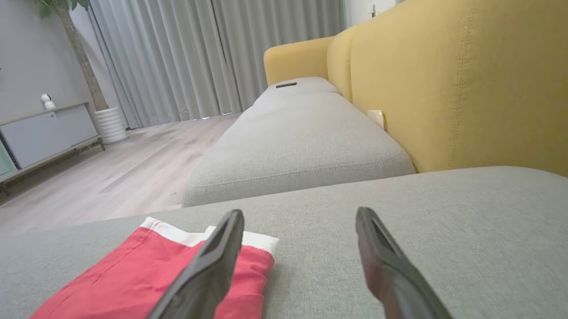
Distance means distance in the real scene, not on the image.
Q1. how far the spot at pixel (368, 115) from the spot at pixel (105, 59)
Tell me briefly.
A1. About 383.3 cm.

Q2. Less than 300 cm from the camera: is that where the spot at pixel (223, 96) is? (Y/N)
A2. N

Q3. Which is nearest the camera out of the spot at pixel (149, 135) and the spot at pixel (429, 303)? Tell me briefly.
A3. That's the spot at pixel (429, 303).

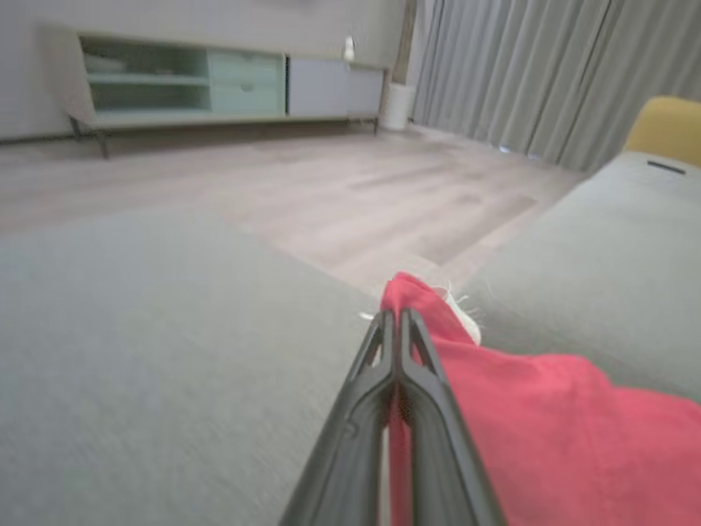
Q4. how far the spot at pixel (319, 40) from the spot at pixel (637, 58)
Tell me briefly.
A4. About 238.6 cm.

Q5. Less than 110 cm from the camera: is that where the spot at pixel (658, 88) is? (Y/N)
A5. N

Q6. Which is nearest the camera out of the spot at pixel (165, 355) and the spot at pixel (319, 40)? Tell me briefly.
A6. That's the spot at pixel (165, 355).

